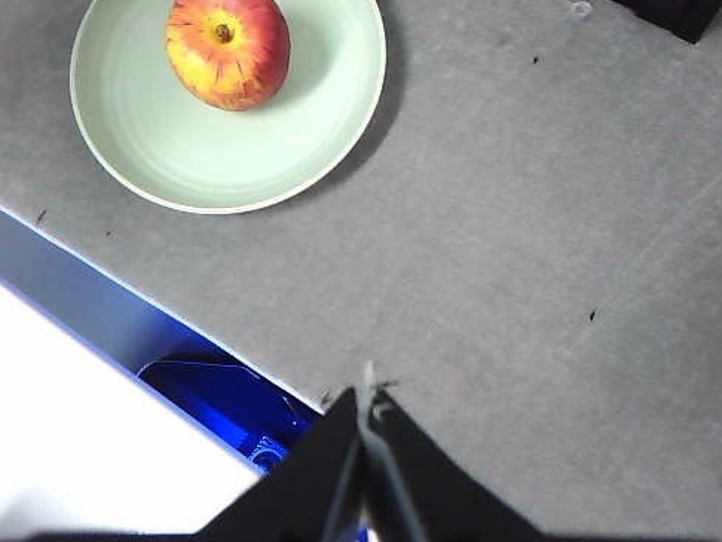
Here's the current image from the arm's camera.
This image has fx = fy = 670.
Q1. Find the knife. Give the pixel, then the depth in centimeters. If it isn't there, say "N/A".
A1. N/A

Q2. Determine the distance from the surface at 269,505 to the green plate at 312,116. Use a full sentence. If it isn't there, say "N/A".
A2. Taking depth into account, the surface at 269,505 and the green plate at 312,116 are 36.2 centimetres apart.

